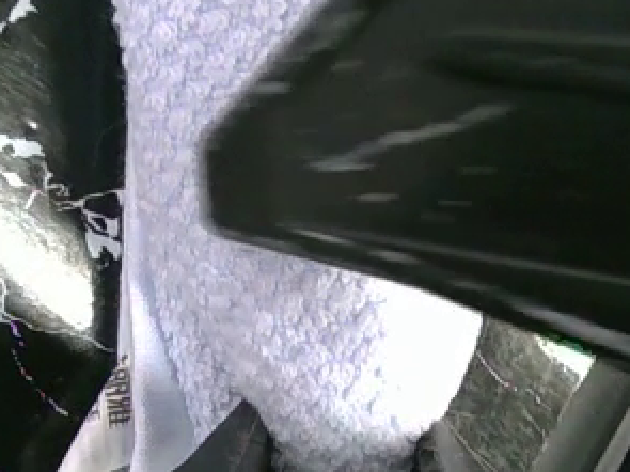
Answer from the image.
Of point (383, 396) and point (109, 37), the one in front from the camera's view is point (383, 396).
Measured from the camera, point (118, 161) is 153 mm away.
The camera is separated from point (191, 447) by 139 mm.
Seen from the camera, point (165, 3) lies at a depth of 126 mm.
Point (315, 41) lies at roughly 86 mm from the camera.
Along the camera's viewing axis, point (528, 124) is 71 mm out.
